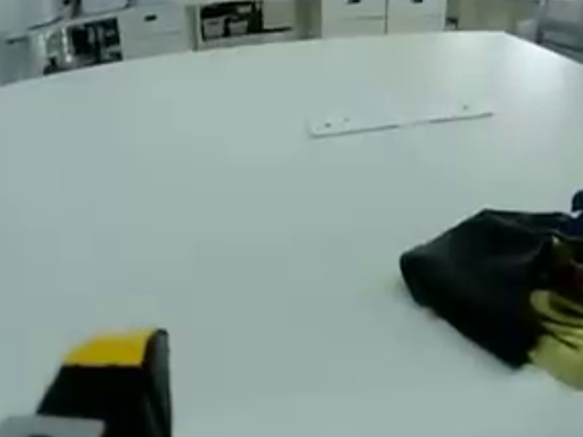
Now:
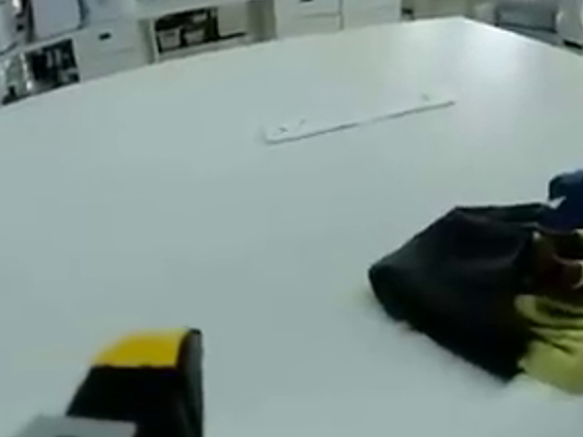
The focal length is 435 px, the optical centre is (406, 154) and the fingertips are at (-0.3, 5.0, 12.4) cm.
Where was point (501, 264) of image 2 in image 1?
[521, 261]
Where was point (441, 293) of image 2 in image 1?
[472, 285]
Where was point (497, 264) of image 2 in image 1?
[518, 261]
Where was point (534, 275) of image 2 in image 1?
[550, 272]
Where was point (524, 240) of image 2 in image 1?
[543, 242]
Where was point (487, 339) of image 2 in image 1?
[508, 330]
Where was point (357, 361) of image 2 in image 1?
[383, 341]
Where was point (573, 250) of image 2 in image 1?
out of view
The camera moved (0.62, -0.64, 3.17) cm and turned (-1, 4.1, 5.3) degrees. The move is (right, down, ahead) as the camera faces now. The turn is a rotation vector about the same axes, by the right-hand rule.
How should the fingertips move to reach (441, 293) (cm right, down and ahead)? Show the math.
In image 1: (472, 285)
Lens distortion: small
Without the rotation = (472, 285) rotated by (1, -4.1, -5.3) degrees = (452, 270)
Disparity in y = 270 − 293 = -23 px
Pixels from centre = 270 − 154 = 116 px
Depth = (focal length × move down − pixels from centre × move ahead) / disparity = (435 × (-0.64) − 116 × 3.17) / (-23) = (-278.4 − 367.72) / (-23) = -646.12 / (-23) = 28.1 cm
Right of the camera ≈ 2.4 cm
Down from the camera ≈ 9.4 cm
Offset = (right, down, depth) − fingertips = (2.4, 9.4, 28.1) − (-0.3, 5.0, 12.4) = (2.7, 4.4, 15.7) cm
Between the fingers? no
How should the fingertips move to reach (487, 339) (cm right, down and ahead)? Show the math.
In image 1: (508, 330)
Lens distortion: significant, but it mostly cancels in the depth
Without the rotation = (508, 330) rotated by (1, -4.1, -5.3) degrees = (490, 310)
Disparity in y = 310 − 339 = -29 px
Pixels from centre = 310 − 154 = 156 px
Depth = (focal length × move down − pixels from centre × move ahead) / disparity = (435 × (-0.64) − 156 × 3.17) / (-29) = (-278.4 − 494.52) / (-29) = -772.92 / (-29) = 26.7 cm
Right of the camera ≈ 5.4 cm
Down from the camera ≈ 12.3 cm
Offset = (right, down, depth) − fingertips = (5.4, 12.3, 26.7) − (-0.3, 5.0, 12.4) = (5.7, 7.3, 14.3) cm
Between the fingers? no
